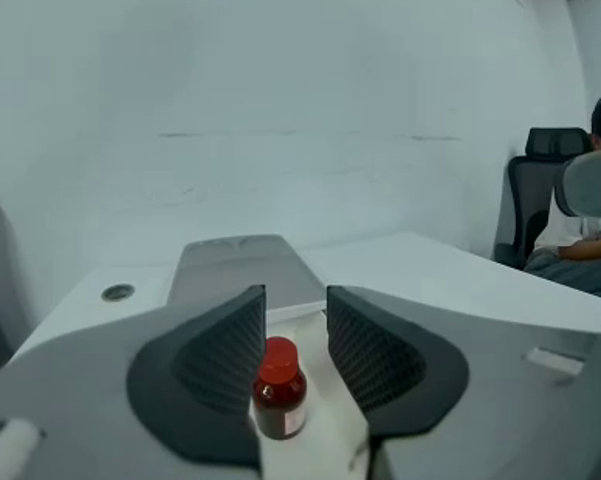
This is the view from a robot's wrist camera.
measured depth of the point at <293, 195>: 59.4cm
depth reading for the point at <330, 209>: 64.4cm
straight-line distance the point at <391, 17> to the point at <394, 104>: 31.3cm
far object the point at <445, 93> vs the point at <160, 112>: The point at <445, 93>
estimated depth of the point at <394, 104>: 60.9cm
